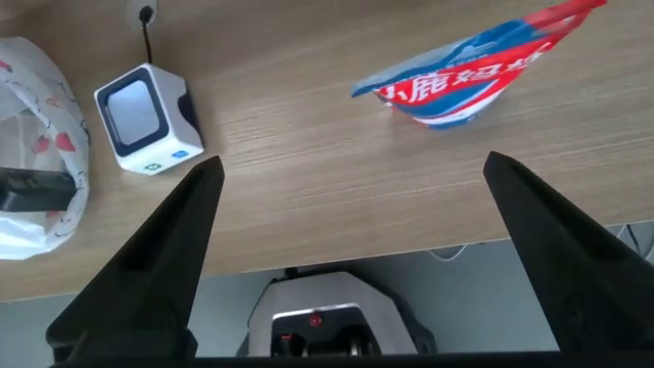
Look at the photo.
i need the depth for the surface at 110,293
=> The distance between the lens and the surface at 110,293 is 6.9 centimetres.
I want to know how far the surface at 262,133 is from the camera.
=> From the viewpoint of this photo, the surface at 262,133 is 41.4 centimetres away.
Which is the more faraway one, the surface at 611,279 or the surface at 337,31?
=> Of the surface at 611,279 and the surface at 337,31, the more remote from the camera is the surface at 337,31.
